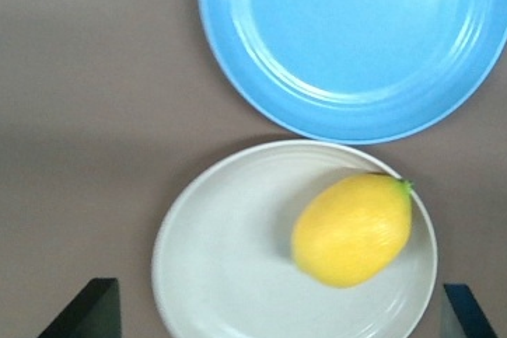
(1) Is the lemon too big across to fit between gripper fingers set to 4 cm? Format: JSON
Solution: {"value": true}
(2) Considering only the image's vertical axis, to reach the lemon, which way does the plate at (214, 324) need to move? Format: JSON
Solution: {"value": "up"}
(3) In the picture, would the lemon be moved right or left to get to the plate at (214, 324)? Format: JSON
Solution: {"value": "left"}
